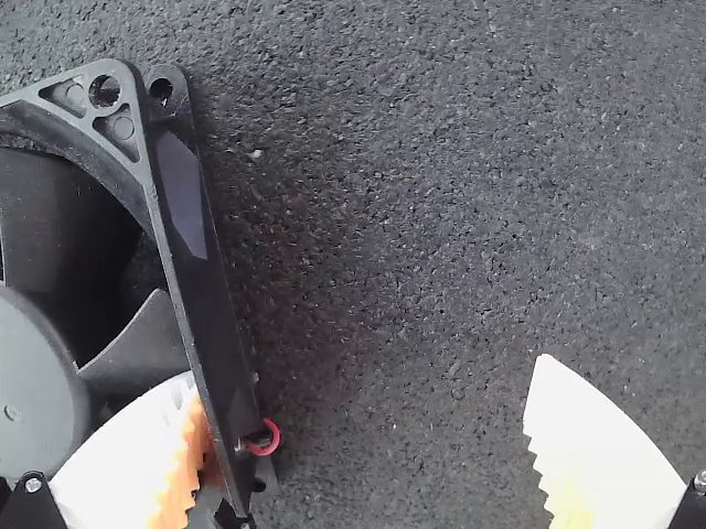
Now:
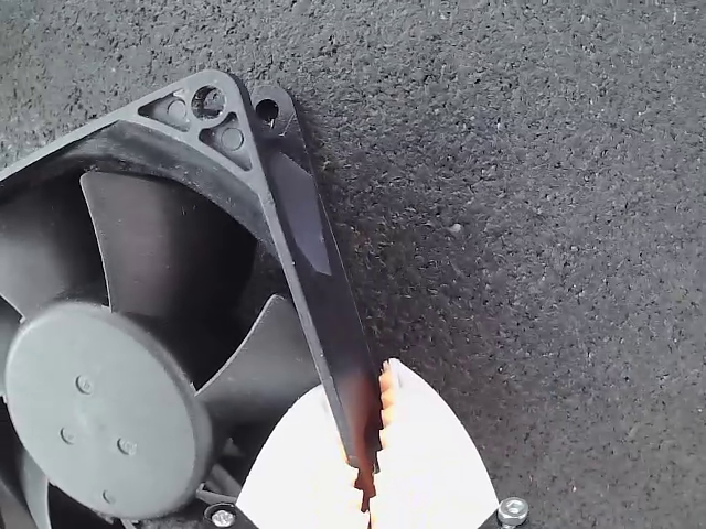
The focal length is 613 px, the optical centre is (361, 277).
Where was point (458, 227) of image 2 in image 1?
[258, 154]
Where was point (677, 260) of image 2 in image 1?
[495, 190]
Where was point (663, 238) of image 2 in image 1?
[477, 167]
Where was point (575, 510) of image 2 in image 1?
[398, 450]
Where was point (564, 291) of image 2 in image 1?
[367, 218]
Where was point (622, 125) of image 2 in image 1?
[432, 52]
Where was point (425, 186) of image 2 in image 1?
[227, 115]
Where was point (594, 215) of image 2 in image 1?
[398, 141]
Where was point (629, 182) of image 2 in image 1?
[438, 109]
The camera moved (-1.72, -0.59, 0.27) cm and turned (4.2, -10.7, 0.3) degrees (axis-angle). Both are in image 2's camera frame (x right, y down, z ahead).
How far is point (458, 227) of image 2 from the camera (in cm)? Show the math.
Match in image 1: (258, 154)
Lens distortion: small
Without the rotation = (258, 154) rotated by (-4.2, 10.7, -0.3) degrees = (373, 202)
Shift in x = 373 − 458 = -85 px
Pixels from centre = 373 − 361 = 12 px
Depth = (focal length × move right − pixels from centre × move ahead) ÷ shift = (613 × (-1.72) − 12 × 0.27) ÷ (-85) = (-1054.36 − 3.24) ÷ (-85) = -1057.6 ÷ (-85) = 12.4 cm
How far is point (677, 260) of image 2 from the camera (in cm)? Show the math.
Match in image 1: (495, 190)
Lens distortion: too large to triangulate
Depth ≈ 11.2 cm
